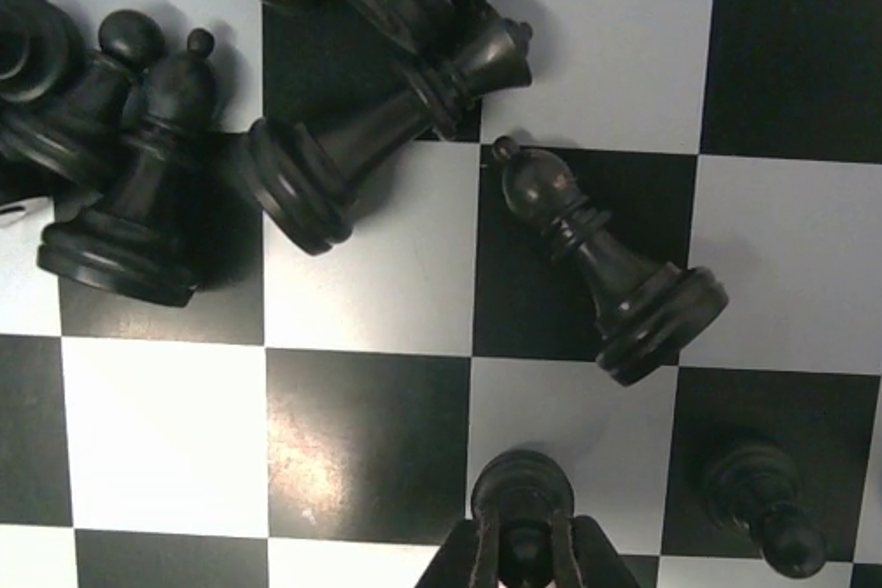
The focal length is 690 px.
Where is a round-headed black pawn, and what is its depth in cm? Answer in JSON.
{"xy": [70, 137], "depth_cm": 8.7}
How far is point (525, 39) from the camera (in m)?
0.089
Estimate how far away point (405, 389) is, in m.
0.105
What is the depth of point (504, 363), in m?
0.104
